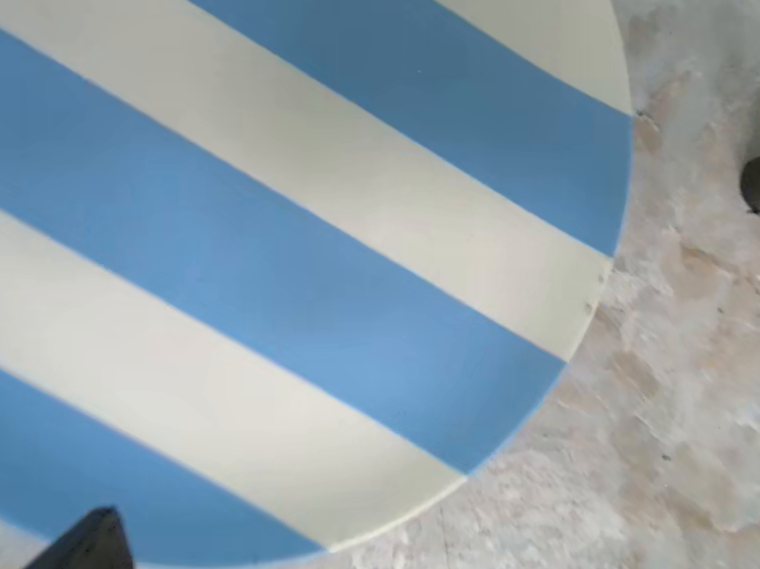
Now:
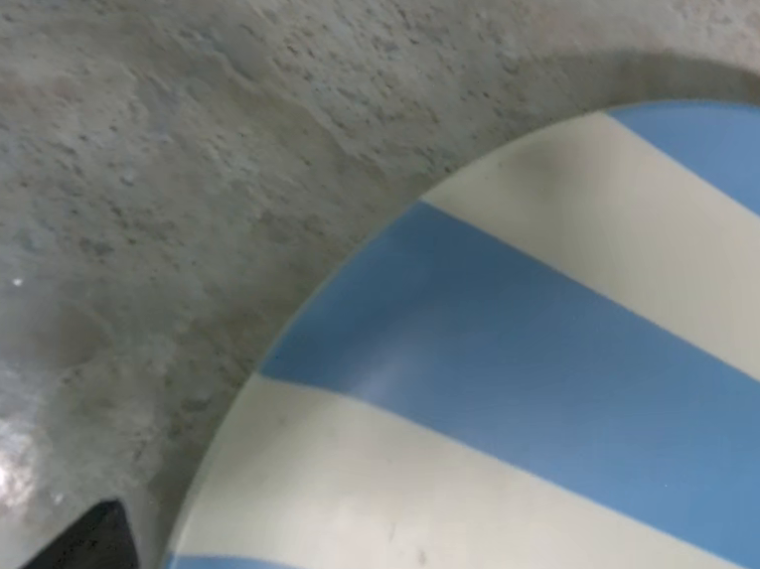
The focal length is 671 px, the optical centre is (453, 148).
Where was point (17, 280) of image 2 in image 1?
out of view
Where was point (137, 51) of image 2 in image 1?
out of view
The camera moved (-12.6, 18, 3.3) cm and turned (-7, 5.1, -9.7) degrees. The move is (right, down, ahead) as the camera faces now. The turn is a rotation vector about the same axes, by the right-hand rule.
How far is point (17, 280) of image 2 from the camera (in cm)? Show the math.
Same point in image 1: out of view, so can't triangulate
Depth ≈ 10.9 cm
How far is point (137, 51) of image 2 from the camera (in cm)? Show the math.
Same point in image 1: out of view, so can't triangulate
Depth ≈ 11.2 cm
